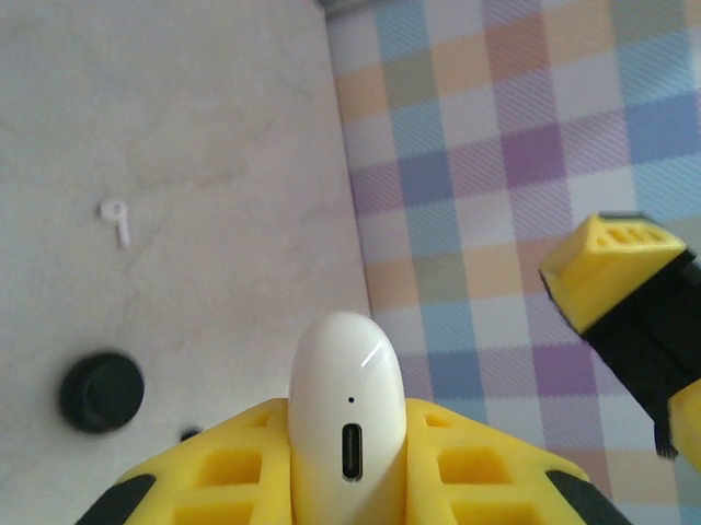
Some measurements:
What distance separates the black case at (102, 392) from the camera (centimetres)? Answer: about 24.6 centimetres
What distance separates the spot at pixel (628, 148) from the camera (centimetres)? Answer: about 64.3 centimetres
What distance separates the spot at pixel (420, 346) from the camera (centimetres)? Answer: about 77.9 centimetres
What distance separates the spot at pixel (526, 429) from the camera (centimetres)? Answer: about 72.7 centimetres
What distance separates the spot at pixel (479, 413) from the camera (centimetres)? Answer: about 75.2 centimetres
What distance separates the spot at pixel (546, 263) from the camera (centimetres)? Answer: about 18.5 centimetres
